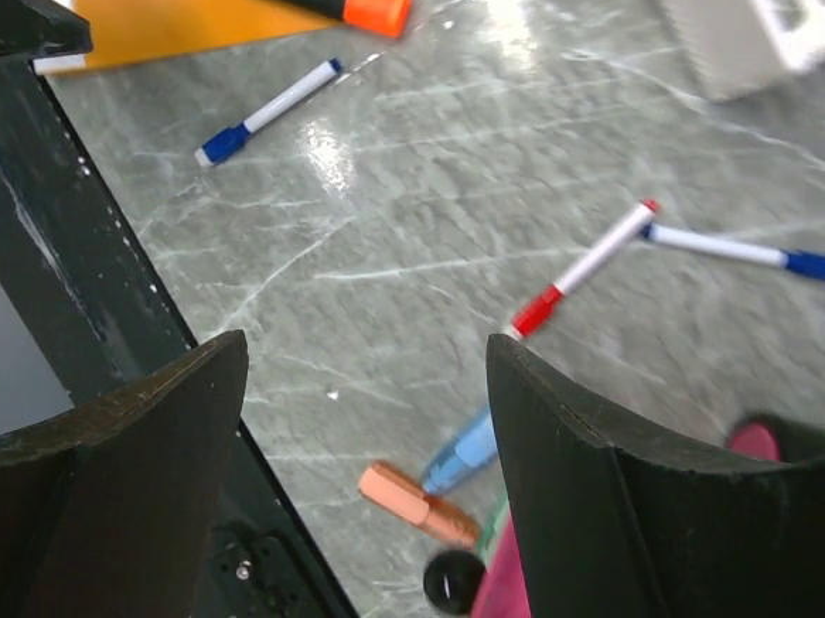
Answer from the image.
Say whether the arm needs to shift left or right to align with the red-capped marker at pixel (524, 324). Pretty sure it's right.
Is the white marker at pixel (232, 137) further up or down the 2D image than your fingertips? The white marker at pixel (232, 137) is further up in the 2D image.
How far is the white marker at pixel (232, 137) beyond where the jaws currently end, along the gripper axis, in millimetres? Roughly 212 millimetres.
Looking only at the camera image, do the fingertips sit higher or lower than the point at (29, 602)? The fingertips are higher in the camera image.
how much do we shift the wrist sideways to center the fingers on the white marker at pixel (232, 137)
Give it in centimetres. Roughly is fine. Best guess: 9 centimetres left.
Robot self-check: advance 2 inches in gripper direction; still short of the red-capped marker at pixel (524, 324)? yes
